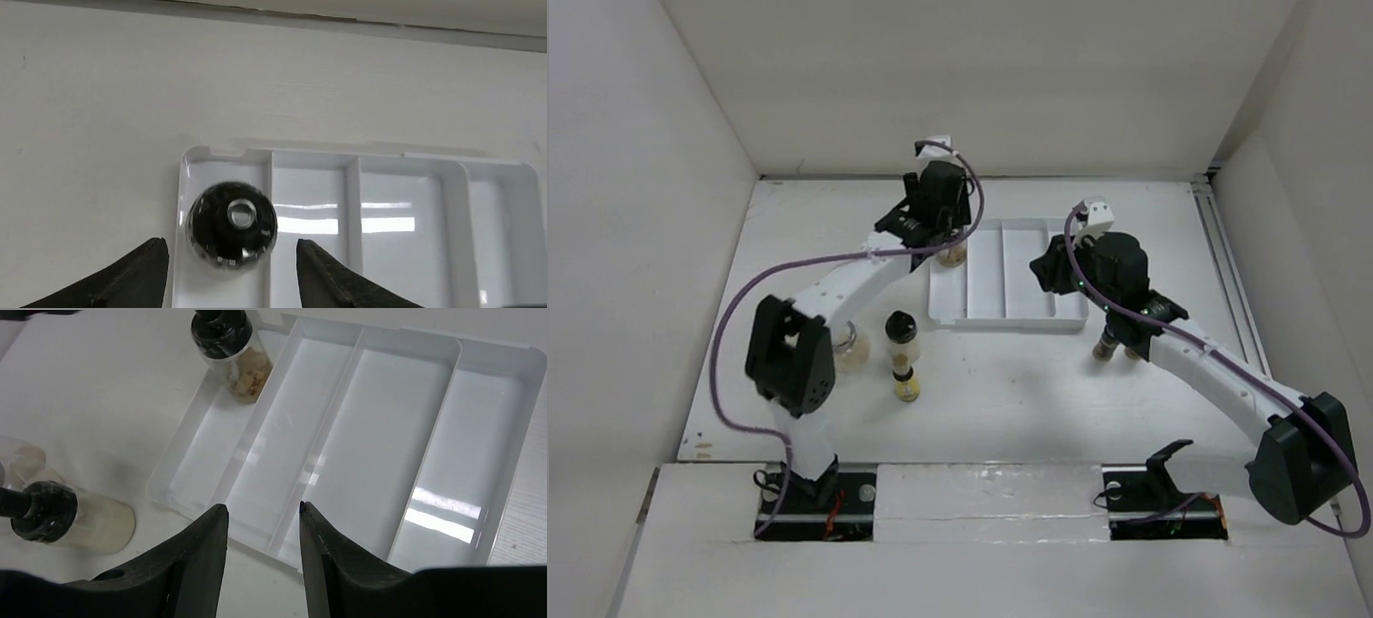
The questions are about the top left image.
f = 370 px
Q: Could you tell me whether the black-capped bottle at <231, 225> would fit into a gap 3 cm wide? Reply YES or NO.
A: NO
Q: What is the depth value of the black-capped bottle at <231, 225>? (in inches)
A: 8.8 in
